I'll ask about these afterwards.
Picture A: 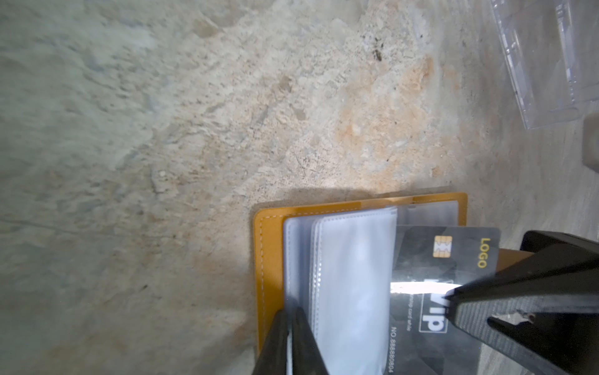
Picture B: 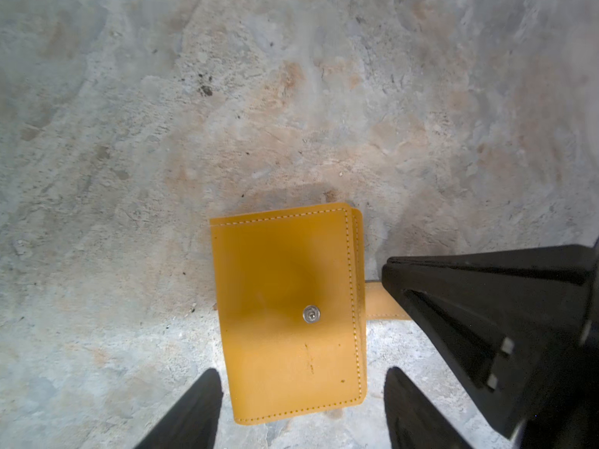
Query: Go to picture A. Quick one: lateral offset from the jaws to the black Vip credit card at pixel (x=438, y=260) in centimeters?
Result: Right 8.2 centimeters.
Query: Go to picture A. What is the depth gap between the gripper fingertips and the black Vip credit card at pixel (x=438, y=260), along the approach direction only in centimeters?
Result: 2.7 centimeters.
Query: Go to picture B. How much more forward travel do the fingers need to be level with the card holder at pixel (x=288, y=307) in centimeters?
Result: 3.4 centimeters.
